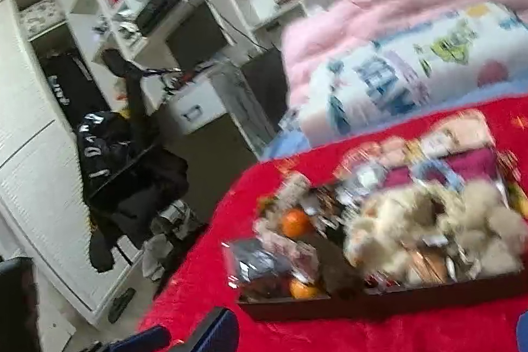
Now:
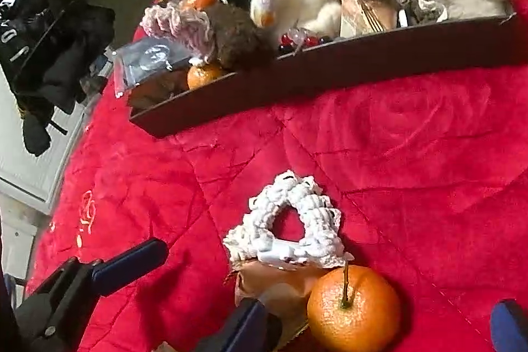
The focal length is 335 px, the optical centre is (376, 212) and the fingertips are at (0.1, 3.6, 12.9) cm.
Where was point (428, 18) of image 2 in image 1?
[468, 268]
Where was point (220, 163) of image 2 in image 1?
out of view
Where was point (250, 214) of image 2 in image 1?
out of view
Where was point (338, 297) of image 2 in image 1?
out of view
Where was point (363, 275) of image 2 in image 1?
out of view
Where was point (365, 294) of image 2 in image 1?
out of view
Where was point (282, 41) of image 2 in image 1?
[369, 279]
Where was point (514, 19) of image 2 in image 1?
[523, 270]
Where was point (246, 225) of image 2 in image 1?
out of view
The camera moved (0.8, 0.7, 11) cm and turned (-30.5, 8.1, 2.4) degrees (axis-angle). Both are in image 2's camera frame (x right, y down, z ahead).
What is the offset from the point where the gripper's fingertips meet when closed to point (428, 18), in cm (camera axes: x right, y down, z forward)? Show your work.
Same point in image 1: (468, 268)
Lens distortion: too large to triangulate
Estimated depth ≈ 17.6 cm
Right of the camera ≈ 3.2 cm
Down from the camera ≈ -11.7 cm
From the fingertips = (right, down, depth) - fingertips = (3.2, -11.7, 17.6) - (0.1, 3.6, 12.9) = (3.1, -15.3, 4.7) cm
If I closed now, would that point be between the fingertips? no
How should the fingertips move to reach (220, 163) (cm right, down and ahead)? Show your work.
Same point in image 1: out of view, so can't triangulate
Estimated depth ≈ 22.0 cm
Right of the camera ≈ -11.2 cm
Down from the camera ≈ -3.5 cm
From the fingertips = (right, down, depth) - fingertips = (-11.2, -3.5, 22.0) - (0.1, 3.6, 12.9) = (-11.3, -7.1, 9.1) cm
If I closed now, would that point be between the fingertips? no
